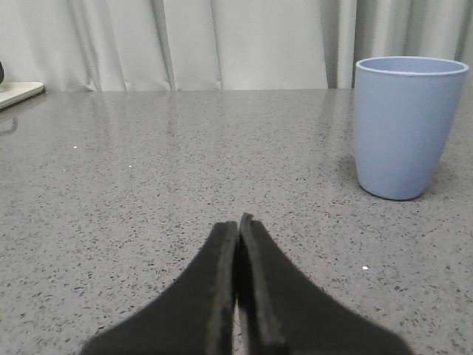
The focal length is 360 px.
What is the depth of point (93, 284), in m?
0.220
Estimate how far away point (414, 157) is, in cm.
27.2
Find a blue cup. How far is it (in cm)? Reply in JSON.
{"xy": [406, 95], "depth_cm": 24.9}
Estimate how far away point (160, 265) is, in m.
0.234
